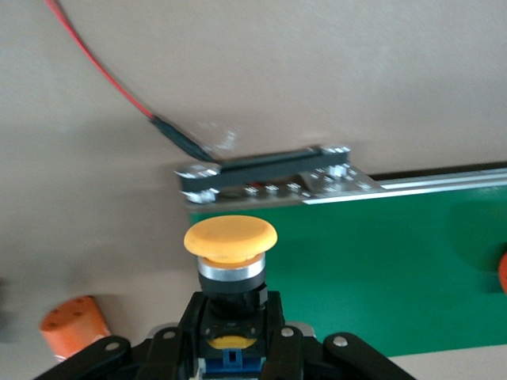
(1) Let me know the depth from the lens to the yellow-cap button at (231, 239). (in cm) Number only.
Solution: 12.6
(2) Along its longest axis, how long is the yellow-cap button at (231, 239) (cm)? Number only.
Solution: 3.9
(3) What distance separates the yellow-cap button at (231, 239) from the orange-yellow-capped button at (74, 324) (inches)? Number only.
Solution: 9.0
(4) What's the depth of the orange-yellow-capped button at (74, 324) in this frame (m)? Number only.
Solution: 0.269
